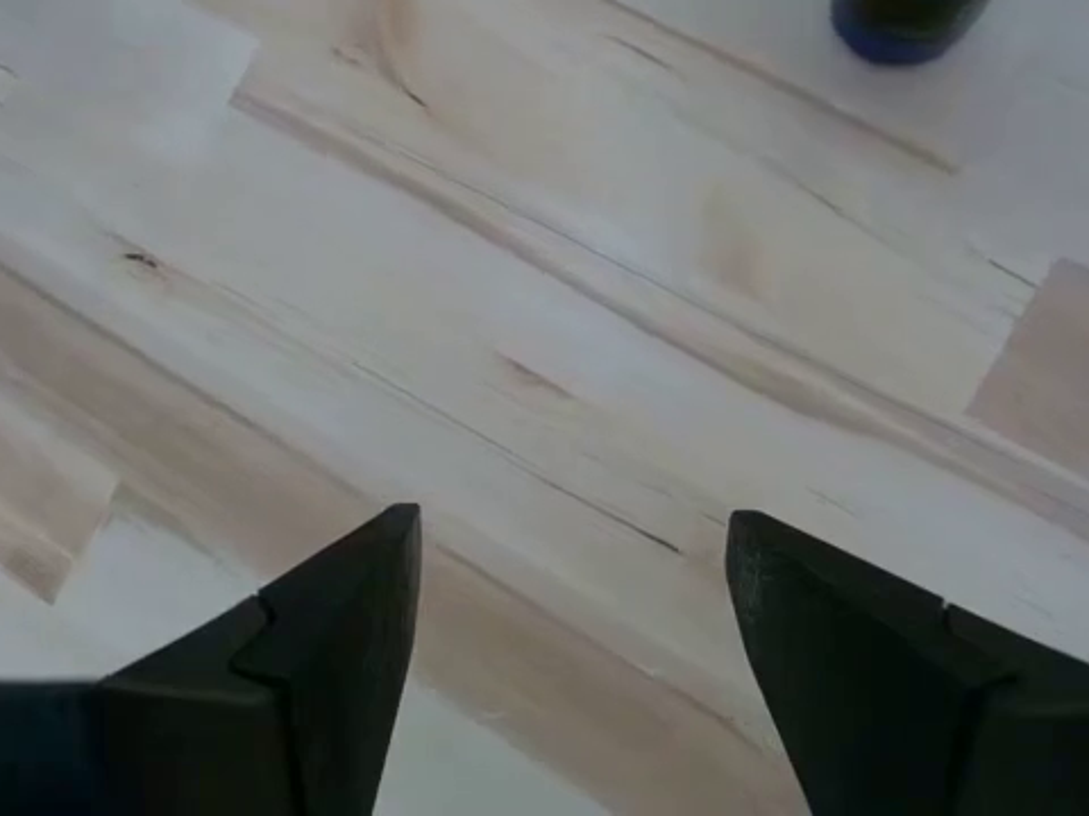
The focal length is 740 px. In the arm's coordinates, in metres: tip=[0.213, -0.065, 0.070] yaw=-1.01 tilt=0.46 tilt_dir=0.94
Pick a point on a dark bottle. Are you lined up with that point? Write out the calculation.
Dark bottle: at (913, 44)
Going straight down, the gripper lands at: (608, 503)
Offset right in the image ≈ 0.073 m
Offset up in the image ≈ 0.111 m
Image right, in the arm's axes = (cos(yaw), sin(yaw)) = (cos(-1.01), sin(-1.01)) = (0.532, -0.847)
Image up, in the arm's axes = (-sin(yaw), cos(yaw)) = (0.847, 0.532)
Move = offset right × image right + offset up × image up = 0.073 × (0.532, -0.847) + 0.111 × (0.847, 0.532) = (0.133, -0.003) m
New position = tip + move = (0.213, -0.065) + (0.133, -0.003) = (0.346, -0.068) m
Length of the move = √(0.133² + (-0.003)²) = 0.133 m
Lined up (within 0.02 m)? 0.133 ≥ 0.02, so no
